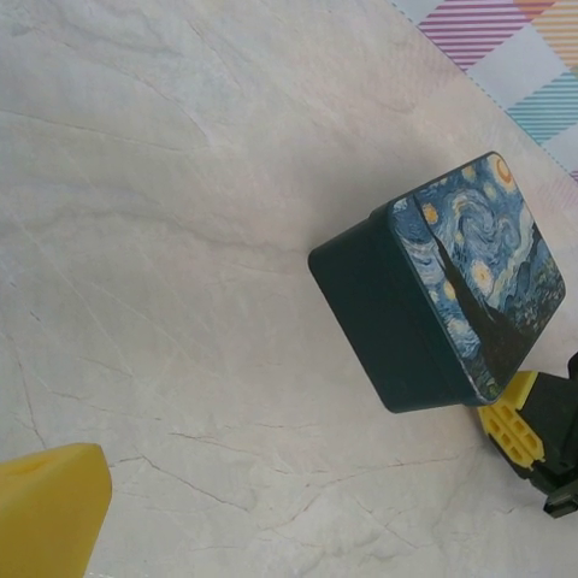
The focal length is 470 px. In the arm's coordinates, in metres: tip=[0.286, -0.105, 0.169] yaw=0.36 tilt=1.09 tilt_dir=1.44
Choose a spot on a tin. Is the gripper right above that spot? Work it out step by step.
Tin: pixel (446, 289)
Spot straight below the gripper: (102, 493)
Offset right in the image ≈ 0.139 m
Offset up in the image ≈ 0.108 m
Image right, in the arm's axes = (cos(yaw), sin(yaw)) = (cos(0.36), sin(0.36)) = (0.936, 0.352)
Image up, in the arm's axes = (-sin(yaw), cos(yaw)) = (-0.352, 0.936)
Move = offset right × image right + offset up × image up = 0.139 × (0.936, 0.352) + 0.108 × (-0.352, 0.936) = (0.092, 0.150) m
Goal = tip + move = (0.286, -0.105) + (0.092, 0.150) = (0.378, 0.045) m
Distance to move = √(0.092² + 0.150²) = 0.176 m
Lined up (within 0.02 m)? 0.176 ≥ 0.02, so no
